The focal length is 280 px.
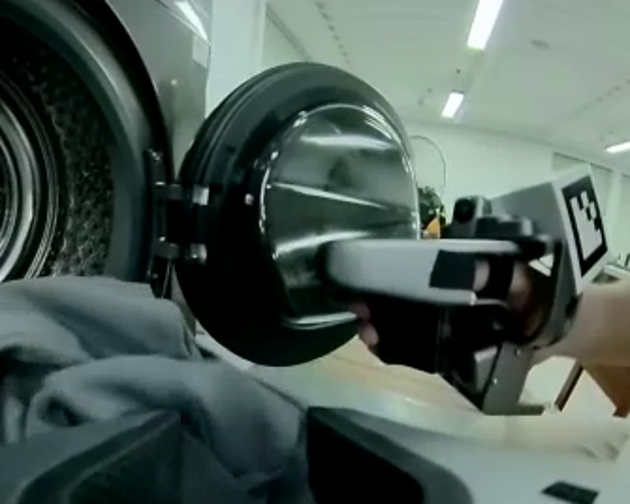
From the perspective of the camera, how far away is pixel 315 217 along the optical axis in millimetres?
341

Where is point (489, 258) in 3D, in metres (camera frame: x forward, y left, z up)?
(0.141, -0.089, -0.002)

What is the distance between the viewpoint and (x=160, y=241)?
0.290 m

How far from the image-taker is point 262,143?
308mm

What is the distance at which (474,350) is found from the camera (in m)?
0.164

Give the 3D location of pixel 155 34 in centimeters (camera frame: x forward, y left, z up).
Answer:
(22.0, 14.7, 22.8)

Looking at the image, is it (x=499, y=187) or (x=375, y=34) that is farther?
(x=499, y=187)

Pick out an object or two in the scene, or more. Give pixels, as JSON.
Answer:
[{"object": "grey garment", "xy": [55, 362]}]

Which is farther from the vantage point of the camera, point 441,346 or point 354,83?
point 354,83

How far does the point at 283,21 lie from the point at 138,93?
10.296 ft

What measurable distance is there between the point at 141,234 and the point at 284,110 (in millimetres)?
221

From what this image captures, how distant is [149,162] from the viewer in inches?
10.47

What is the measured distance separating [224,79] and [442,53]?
305.9 cm

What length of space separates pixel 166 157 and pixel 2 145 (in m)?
0.464

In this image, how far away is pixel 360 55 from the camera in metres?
3.636

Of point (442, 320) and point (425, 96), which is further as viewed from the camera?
point (425, 96)

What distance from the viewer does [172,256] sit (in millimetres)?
287

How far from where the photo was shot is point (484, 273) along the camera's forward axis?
142 millimetres
